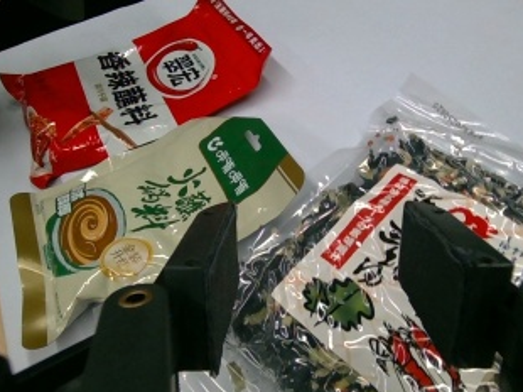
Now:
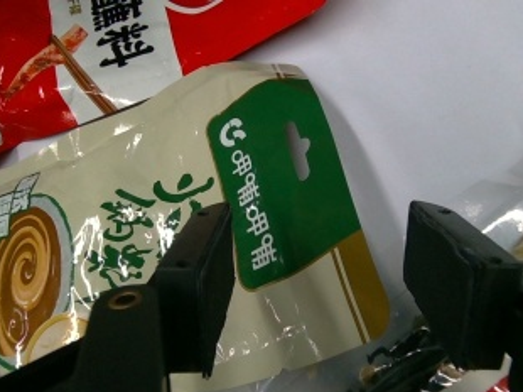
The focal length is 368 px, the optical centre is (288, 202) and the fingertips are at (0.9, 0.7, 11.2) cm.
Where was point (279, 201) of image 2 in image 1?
[246, 164]
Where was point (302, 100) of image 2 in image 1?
[253, 121]
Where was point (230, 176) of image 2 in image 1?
[216, 163]
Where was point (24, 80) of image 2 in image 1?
[76, 132]
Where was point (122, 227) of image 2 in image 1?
[152, 196]
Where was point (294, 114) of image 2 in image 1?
[250, 127]
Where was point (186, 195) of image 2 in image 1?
[190, 178]
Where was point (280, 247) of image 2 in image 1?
[250, 182]
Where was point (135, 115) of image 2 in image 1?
[150, 147]
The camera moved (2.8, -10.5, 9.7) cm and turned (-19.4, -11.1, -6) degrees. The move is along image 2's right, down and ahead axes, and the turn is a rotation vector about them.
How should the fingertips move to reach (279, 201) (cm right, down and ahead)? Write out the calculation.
Same point in image 1: (246, 164)
Lens distortion: small
With the camera's turn undone = (246, 164) rotated by (19.4, 11.1, 6) degrees = (329, 27)
Disparity in y = 27 − 201 = -174 px
Pixels from centre = 27 − 202 = -175 px
Depth = (focal length × move down − pixels from centre × move ahead) ÷ disparity = (368 × (-10.5) − (-175) × 9.7) ÷ (-174) = (-3864 − (-1697.5)) ÷ (-174) = -2166.5 ÷ (-174) = 12.5 cm
Right of the camera = (x − centre x) × depth ÷ focal length = (279 − 288) × 12.5 ÷ 368 = -0.3 cm
Down from the camera = (y − centre y) × depth ÷ focal length = (201 − 202) × 12.5 ÷ 368 = 0.0 cm
Offset = (right, down, depth) − fingertips = (-0.3, 0.0, 12.5) − (0.9, 0.7, 11.2) = (-1.2, -0.7, 1.3) cm
Is that point where the fingertips would close? maybe
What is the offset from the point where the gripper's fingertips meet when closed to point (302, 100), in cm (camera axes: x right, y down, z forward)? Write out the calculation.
Same point in image 1: (253, 121)
Lens distortion: small
With the camera's turn undone = (253, 121) rotated by (19.4, 11.1, 6) degrees = (343, -27)
Disparity in y = -27 − 100 = -127 px
Pixels from centre = -27 − 202 = -229 px
Depth = (focal length × move down − pixels from centre × move ahead) ÷ disparity = (368 × (-10.5) − (-229) × 9.7) ÷ (-127) = (-3864 − (-2221.3)) ÷ (-127) = -1642.7 ÷ (-127) = 12.9 cm
Right of the camera = (x − centre x) × depth ÷ focal length = (302 − 288) × 12.9 ÷ 368 = 0.5 cm
Down from the camera = (y − centre y) × depth ÷ focal length = (100 − 202) × 12.9 ÷ 368 = -3.6 cm
Offset = (right, down, depth) − fingertips = (0.5, -3.6, 12.9) − (0.9, 0.7, 11.2) = (-0.4, -4.3, 1.7) cm
Is that point where the fingertips would close? no
